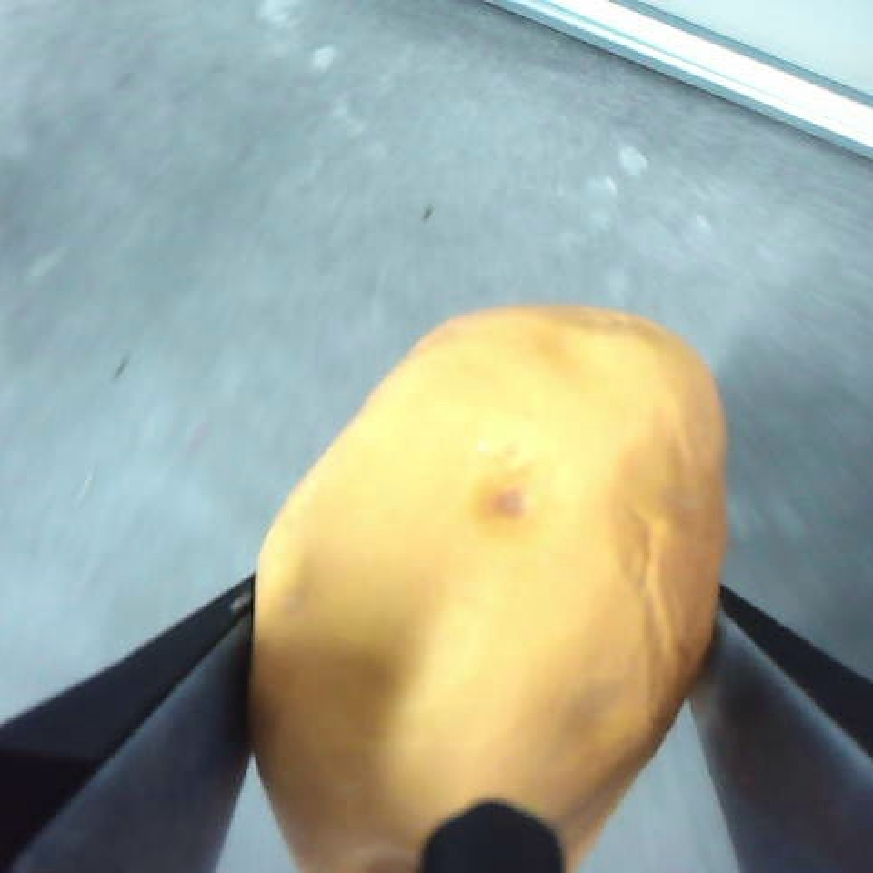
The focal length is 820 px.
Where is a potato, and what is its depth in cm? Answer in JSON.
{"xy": [501, 582], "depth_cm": 8.7}
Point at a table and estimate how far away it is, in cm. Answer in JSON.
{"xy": [157, 273], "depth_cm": 30.4}
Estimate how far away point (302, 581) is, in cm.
9.5
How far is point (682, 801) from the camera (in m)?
0.22
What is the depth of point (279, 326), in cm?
28.5
